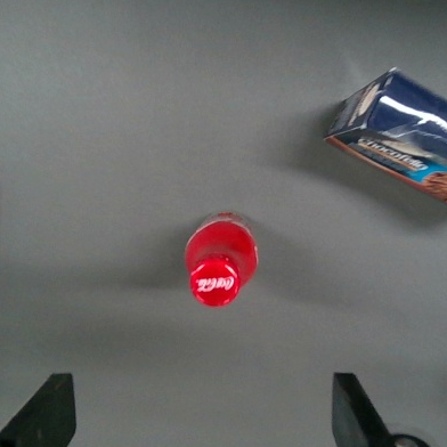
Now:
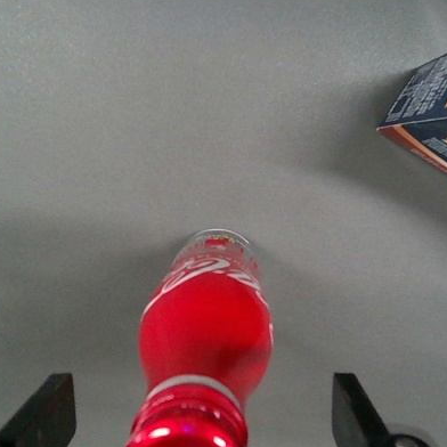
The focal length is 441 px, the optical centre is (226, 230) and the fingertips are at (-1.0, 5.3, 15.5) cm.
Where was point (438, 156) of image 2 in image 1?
[359, 153]
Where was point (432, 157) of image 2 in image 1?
[357, 154]
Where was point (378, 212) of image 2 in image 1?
[329, 193]
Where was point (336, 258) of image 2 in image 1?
[305, 225]
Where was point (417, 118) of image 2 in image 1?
[338, 131]
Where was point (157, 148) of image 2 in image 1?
[184, 160]
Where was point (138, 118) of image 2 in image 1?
[170, 141]
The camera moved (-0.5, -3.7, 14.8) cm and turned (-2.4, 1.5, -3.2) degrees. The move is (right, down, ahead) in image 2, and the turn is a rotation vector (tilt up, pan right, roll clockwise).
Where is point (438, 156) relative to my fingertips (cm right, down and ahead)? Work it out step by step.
Same point in image 1: (359, 153)
Lens distortion: small
With the camera's turn undone = (359, 153) rotated by (2.4, -1.5, 3.2) degrees = (352, 142)
Shift in x = 352 - 438 = -86 px
Pixels from centre = 352 - 226 = 126 px
Depth = (focal length * move right - pixels from centre * move ahead) / shift = (441 * (-0.5) - 126 * 14.8) / (-86) = (-220.5 - 1864.8) / (-86) = -2085.3 / (-86) = 24.2 cm
Right of the camera = (x - centre x) * depth / focal length = (438 - 226) * 24.2 / 441 = 11.6 cm
Down from the camera = (y - centre y) * depth / focal length = (156 - 230) * 24.2 / 441 = -4.1 cm
From the fingertips = (right, down, depth) - fingertips = (11.6, -4.1, 24.2) - (-1.0, 5.3, 15.5) = (12.6, -9.4, 8.7) cm
Would closing now pinch that exact spot? no
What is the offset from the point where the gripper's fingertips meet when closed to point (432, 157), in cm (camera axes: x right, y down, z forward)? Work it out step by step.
Same point in image 1: (357, 154)
Lens distortion: small
With the camera's turn undone = (357, 154) rotated by (2.4, -1.5, 3.2) degrees = (350, 143)
Shift in x = 350 - 432 = -82 px
Pixels from centre = 350 - 226 = 124 px
Depth = (focal length * move right - pixels from centre * move ahead) / shift = (441 * (-0.5) - 124 * 14.8) / (-82) = (-220.5 - 1835.2) / (-82) = -2055.7 / (-82) = 25.1 cm
Right of the camera = (x - centre x) * depth / focal length = (432 - 226) * 25.1 / 441 = 11.7 cm
Down from the camera = (y - centre y) * depth / focal length = (157 - 230) * 25.1 / 441 = -4.2 cm
From the fingertips = (right, down, depth) - fingertips = (11.7, -4.2, 25.1) - (-1.0, 5.3, 15.5) = (12.7, -9.5, 9.6) cm
Would closing now pinch that exact spot? no
